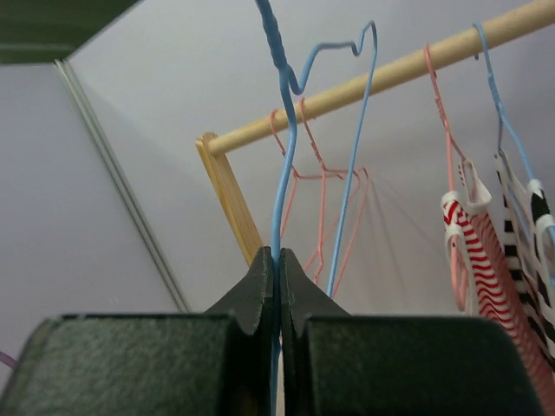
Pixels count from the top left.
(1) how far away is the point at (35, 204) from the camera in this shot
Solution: ~812 mm
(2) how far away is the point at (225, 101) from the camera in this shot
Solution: ~763 mm
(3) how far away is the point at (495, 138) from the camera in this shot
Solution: ~581 mm
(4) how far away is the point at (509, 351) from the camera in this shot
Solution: ~32 mm
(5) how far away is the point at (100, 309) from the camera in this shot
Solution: ~902 mm
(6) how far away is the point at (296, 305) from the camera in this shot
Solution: ~84 mm
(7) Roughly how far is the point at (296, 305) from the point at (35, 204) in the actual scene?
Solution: ~942 mm
